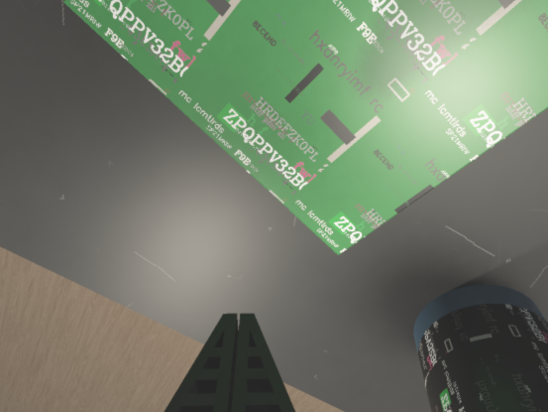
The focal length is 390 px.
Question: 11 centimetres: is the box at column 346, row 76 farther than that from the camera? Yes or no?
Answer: Yes.

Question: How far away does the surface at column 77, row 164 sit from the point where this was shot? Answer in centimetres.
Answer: ~21.0 centimetres.

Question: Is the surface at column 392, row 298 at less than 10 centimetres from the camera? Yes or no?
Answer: No.

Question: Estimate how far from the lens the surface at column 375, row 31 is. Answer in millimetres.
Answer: ~142 millimetres.

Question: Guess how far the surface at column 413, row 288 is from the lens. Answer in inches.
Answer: ~8.7 inches.

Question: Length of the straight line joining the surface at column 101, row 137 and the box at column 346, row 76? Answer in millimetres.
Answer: ~128 millimetres.

